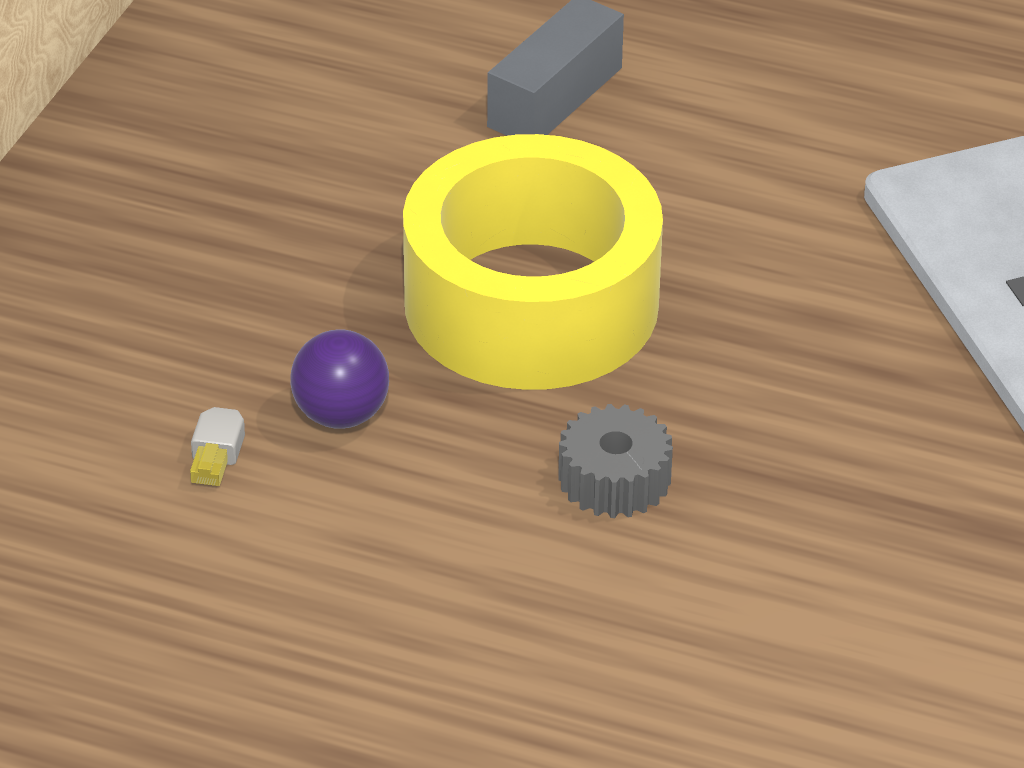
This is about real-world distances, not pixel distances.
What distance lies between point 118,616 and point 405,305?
0.20m

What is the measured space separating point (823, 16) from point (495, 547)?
14.82 inches

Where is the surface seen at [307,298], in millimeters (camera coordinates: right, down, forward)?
(-86, -36, 1522)

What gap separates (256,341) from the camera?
1502mm

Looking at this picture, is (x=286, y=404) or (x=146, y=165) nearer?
(x=286, y=404)

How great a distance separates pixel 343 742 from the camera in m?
1.34

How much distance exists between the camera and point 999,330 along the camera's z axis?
1492 millimetres

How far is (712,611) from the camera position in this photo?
1.39 metres

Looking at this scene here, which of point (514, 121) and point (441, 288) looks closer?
point (441, 288)

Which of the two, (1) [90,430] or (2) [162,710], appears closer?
(2) [162,710]

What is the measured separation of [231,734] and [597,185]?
306mm

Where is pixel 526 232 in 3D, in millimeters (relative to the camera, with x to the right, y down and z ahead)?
(6, -65, 1544)

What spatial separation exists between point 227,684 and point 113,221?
0.907 ft

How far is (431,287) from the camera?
1.47 metres

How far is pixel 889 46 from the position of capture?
1652 mm

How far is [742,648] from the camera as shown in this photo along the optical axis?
1376 millimetres

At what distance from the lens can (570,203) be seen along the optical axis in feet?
5.01
